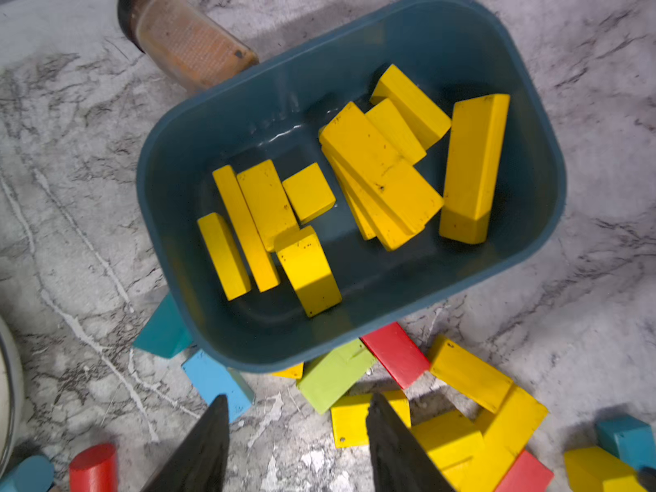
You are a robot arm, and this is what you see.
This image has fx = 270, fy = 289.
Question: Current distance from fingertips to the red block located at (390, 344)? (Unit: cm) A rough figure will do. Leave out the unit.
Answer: 13

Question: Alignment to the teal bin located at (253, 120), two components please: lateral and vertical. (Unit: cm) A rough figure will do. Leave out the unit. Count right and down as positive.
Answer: [-3, -8]

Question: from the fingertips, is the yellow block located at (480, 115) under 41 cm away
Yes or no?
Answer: yes

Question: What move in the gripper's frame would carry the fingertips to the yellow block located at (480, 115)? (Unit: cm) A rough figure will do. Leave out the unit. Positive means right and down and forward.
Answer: [12, -8, 13]

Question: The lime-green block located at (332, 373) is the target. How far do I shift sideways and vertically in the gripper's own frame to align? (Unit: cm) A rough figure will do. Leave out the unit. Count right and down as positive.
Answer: [3, 8]

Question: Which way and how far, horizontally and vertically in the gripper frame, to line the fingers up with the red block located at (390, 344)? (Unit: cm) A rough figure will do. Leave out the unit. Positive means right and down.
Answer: [7, 6]

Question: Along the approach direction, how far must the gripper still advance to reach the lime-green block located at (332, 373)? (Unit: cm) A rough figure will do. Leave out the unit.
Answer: 8

